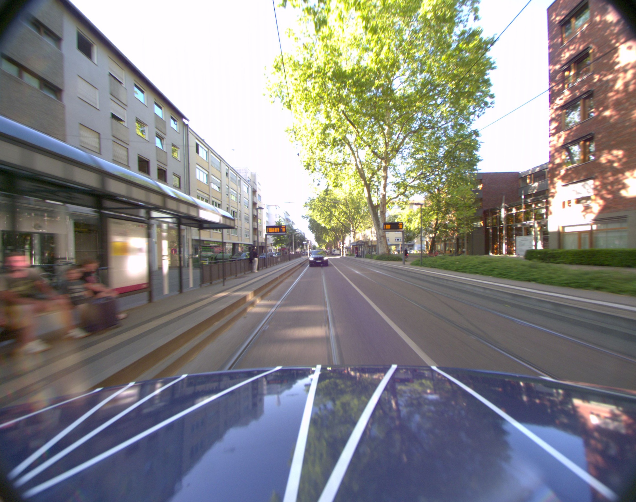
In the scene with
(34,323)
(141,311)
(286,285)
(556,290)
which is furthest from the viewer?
(286,285)

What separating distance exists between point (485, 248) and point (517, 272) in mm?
33690

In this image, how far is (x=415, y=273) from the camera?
39.9 ft

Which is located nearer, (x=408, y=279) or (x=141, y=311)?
(x=141, y=311)

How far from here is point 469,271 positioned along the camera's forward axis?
11.1 metres

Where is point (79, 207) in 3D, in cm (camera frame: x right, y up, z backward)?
(-461, 87, -429)

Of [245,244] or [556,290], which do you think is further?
[245,244]

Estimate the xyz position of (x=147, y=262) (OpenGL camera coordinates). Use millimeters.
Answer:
(-4535, -241, -5904)

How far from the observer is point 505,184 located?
36.1 meters

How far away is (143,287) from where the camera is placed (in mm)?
5725

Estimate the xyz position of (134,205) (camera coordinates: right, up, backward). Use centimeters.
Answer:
(-325, 85, -393)

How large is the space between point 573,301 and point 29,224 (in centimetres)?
2065

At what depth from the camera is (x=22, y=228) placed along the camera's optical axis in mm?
10275

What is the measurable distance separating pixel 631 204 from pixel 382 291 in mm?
17707

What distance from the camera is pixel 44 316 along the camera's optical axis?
10.4ft

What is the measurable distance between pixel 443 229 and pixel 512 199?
14.1 metres

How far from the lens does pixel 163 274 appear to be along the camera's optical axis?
656 cm

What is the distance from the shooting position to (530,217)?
33.5 m

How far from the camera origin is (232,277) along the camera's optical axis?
11.7 meters

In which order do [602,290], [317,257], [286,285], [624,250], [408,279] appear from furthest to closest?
[317,257] → [624,250] → [408,279] → [286,285] → [602,290]

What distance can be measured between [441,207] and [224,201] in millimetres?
30548

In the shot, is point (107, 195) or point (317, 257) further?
point (317, 257)

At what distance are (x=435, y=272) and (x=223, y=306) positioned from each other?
11.3m
